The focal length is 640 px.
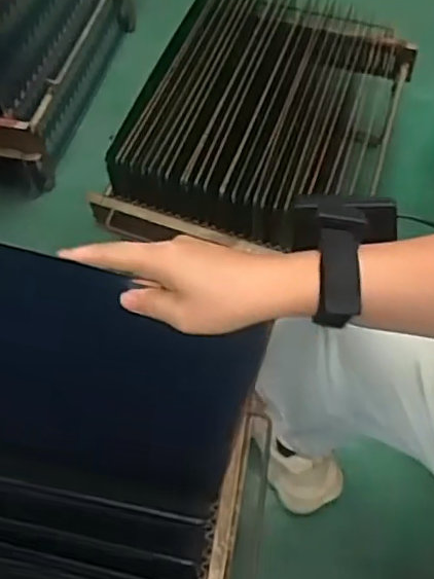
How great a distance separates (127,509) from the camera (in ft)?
2.369

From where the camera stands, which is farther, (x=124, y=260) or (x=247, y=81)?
(x=247, y=81)

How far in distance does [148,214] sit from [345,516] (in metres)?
0.483

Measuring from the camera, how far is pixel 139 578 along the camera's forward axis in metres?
0.691

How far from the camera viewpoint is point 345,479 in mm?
927

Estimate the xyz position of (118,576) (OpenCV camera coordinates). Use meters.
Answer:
(-0.097, 0.274, 0.691)

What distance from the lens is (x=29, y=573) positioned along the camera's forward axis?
0.674m

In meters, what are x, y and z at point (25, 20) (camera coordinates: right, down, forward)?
(-0.308, -0.431, 0.958)

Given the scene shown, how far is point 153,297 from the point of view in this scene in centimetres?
43.8

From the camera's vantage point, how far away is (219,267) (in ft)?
1.352

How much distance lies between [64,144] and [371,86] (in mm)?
589

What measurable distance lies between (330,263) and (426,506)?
625 mm

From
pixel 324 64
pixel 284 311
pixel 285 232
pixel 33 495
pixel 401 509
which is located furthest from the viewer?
pixel 324 64

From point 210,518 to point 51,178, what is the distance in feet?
2.259

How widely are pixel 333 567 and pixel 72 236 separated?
0.657m

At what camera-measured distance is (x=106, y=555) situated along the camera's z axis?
0.700 metres

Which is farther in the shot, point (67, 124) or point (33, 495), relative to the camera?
point (67, 124)

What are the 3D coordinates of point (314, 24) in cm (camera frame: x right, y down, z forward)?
(17.5, -47.4, 107.8)

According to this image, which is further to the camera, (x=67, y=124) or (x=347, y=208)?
(x=67, y=124)

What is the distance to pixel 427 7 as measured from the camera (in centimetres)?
137.4

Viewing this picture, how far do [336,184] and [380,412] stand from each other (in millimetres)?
690

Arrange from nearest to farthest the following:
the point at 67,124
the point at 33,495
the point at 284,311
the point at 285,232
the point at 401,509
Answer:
the point at 284,311 < the point at 33,495 < the point at 285,232 < the point at 401,509 < the point at 67,124

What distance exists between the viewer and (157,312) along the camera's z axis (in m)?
0.437
